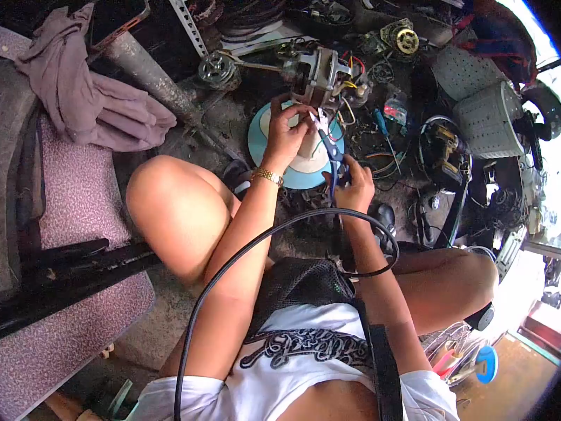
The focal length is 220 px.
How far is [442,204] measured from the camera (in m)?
0.718

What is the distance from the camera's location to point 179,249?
0.277 metres

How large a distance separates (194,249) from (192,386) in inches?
7.37

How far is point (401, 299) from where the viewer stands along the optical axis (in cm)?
30.6

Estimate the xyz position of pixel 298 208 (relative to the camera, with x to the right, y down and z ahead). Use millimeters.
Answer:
(54, -7, 670)

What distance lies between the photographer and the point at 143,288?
345mm

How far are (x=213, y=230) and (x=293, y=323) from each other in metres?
0.187

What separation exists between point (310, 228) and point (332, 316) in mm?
401

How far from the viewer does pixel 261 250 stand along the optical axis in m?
0.320

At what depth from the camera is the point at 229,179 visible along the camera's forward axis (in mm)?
687

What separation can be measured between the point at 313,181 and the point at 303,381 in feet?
1.818

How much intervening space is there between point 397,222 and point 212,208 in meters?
0.680

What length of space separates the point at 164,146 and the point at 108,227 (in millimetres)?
458

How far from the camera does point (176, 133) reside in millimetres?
663

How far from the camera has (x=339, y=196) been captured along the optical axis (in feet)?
1.356

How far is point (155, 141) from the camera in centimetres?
43.0

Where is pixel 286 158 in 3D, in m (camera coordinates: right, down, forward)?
(0.011, -0.086, 0.355)

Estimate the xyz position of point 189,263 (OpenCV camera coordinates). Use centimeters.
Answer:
(-13.1, 7.7, 28.6)
